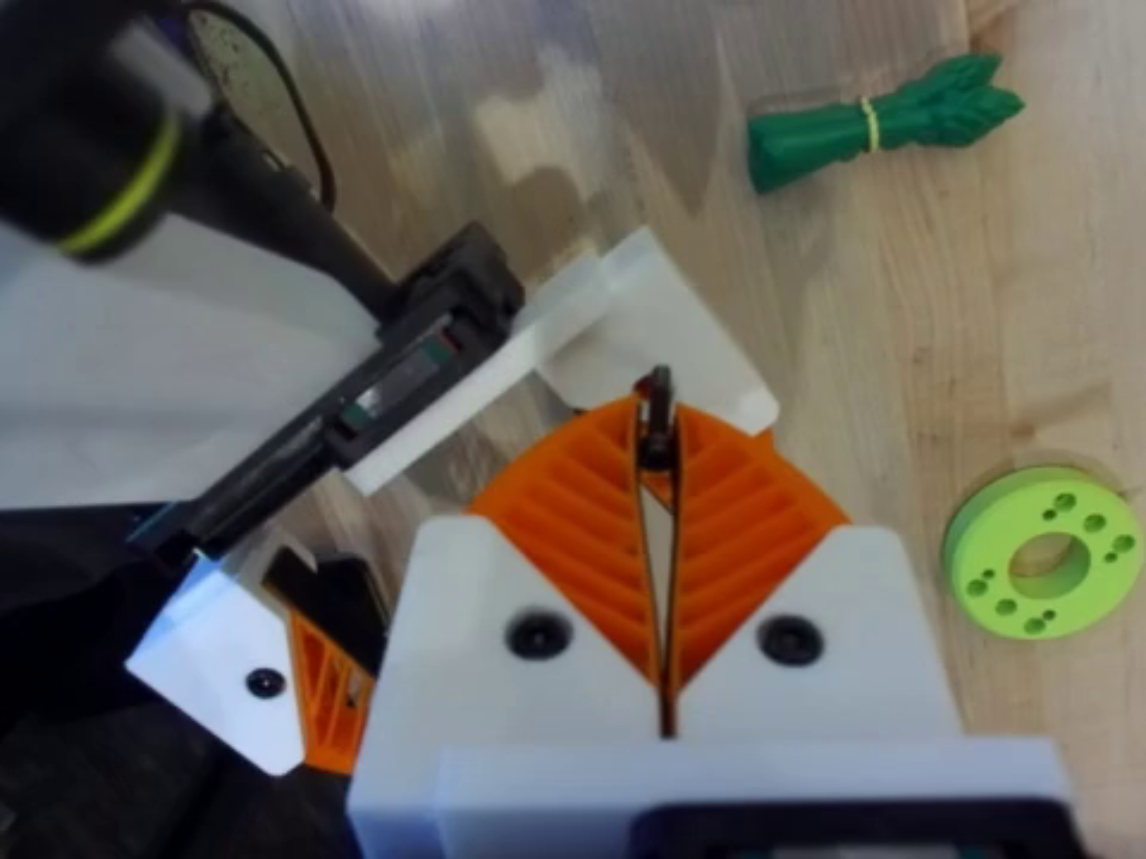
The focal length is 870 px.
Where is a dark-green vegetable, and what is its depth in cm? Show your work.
Position in the image: (882, 120)
Edges: (748, 164), (1005, 88)
Apparent span = √((1005 - 748)² + (164 - 88)²) = 268 px
Real span ≈ 9.8 cm
Depth = focal length × real span / apparent span = 870 × 9.8 / 268 = 31.8 cm
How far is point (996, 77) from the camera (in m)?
0.345
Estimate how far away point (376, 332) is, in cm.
18.7
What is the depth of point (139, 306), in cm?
12.4
